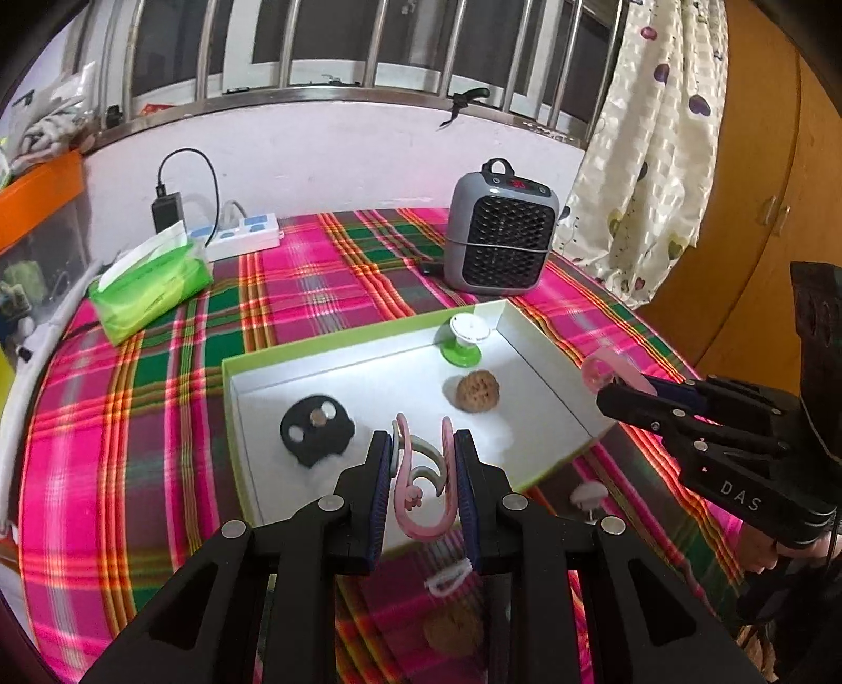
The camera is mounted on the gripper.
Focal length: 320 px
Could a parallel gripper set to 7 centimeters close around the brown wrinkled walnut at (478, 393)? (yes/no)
Yes.
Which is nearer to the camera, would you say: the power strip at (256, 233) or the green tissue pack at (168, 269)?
The green tissue pack.
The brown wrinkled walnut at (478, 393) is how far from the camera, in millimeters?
215 millimeters.
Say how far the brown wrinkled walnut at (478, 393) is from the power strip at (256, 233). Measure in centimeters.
33.6 centimeters.
